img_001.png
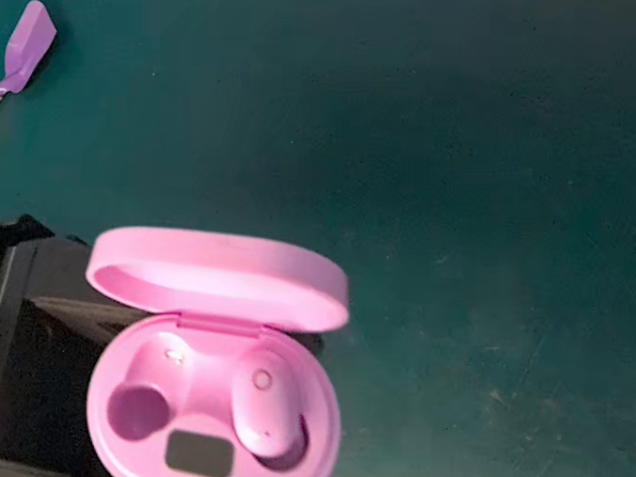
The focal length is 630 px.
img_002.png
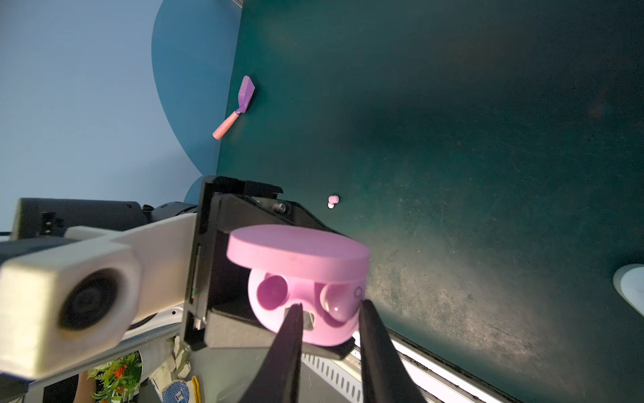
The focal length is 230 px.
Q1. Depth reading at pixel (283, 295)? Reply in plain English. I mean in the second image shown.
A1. Around 11.1 cm.

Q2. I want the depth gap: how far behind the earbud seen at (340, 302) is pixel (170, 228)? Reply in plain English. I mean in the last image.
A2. Around 2.8 cm, I think.

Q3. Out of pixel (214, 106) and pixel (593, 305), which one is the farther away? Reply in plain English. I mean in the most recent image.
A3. The farther one is pixel (214, 106).

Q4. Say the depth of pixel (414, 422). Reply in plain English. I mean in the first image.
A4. Looks like 40.6 cm.

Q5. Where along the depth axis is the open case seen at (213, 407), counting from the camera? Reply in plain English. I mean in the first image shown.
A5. Its depth is about 14.7 cm.

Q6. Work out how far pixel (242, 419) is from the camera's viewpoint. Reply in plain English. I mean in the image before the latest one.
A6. About 14.2 cm from the camera.

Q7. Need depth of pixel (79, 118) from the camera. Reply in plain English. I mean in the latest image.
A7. I'd estimate 50.3 cm.

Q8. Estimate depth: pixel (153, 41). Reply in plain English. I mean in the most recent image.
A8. That's 58.6 cm.

